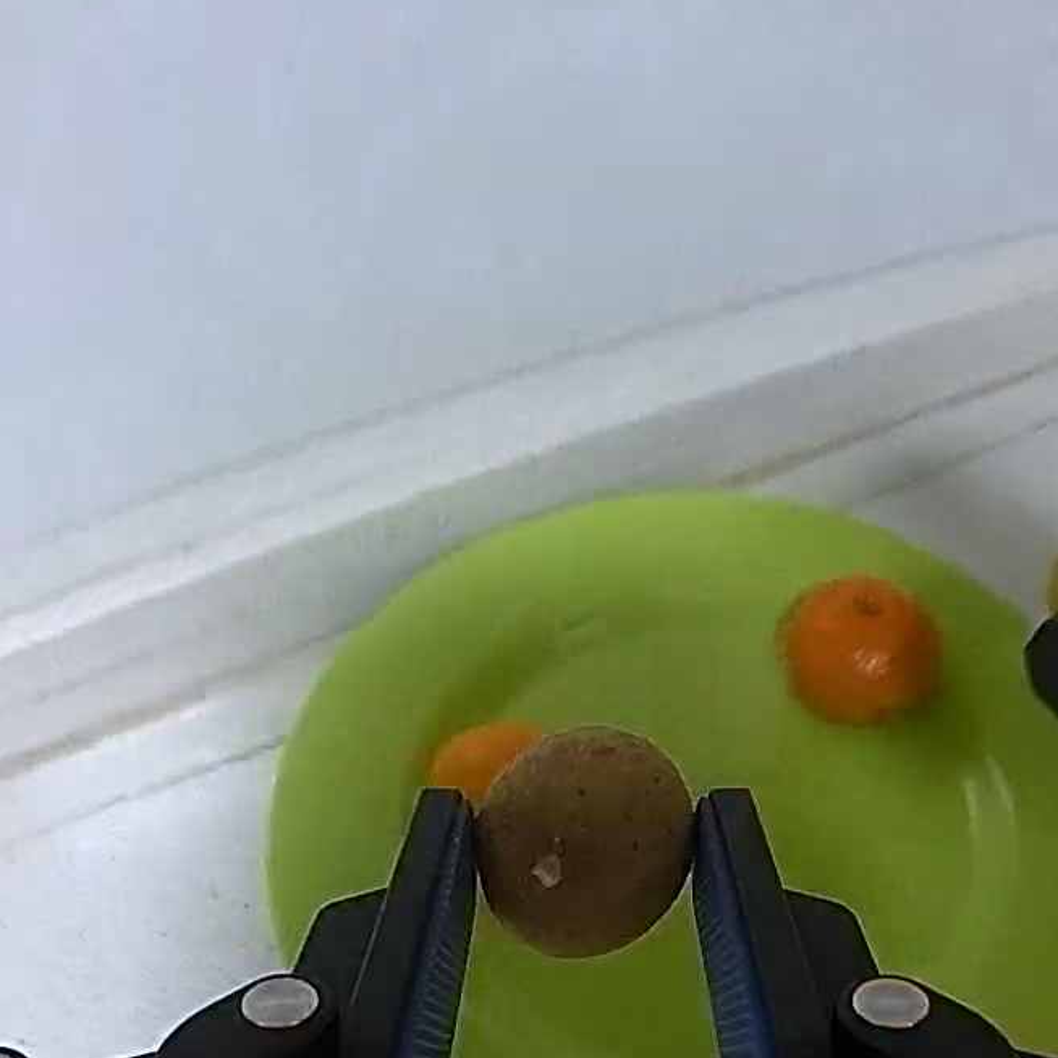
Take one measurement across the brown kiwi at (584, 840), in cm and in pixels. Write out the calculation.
Real size ≈ 2.6 cm
Opposite edges: (584, 728), (584, 956)
Apparent size = 956 - 728 = 228 px
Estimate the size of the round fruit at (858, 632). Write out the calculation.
Real size ≈ 3.8 cm
Opposite edges: (847, 579), (878, 721)
Apparent size = √((878 - 847)² + (721 - 579)²) = 145 px
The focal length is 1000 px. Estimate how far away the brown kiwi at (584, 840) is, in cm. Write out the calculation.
Depth = focal length × real size / apparent size = 1000 × 2.6 / 228 = 11.4 cm
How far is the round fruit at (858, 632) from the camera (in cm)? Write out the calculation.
Depth = focal length × real size / apparent size = 1000 × 3.8 / 145 = 26.2 cm
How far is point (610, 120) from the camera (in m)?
0.256
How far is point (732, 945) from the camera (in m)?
0.087
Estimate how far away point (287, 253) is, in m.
0.237
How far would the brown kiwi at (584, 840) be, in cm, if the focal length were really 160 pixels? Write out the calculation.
Depth = focal length × real size / apparent size = 160 × 2.6 / 228 = 1.8 cm
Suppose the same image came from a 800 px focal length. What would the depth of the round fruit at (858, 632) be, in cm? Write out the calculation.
Depth = focal length × real size / apparent size = 800 × 3.8 / 145 = 21.0 cm
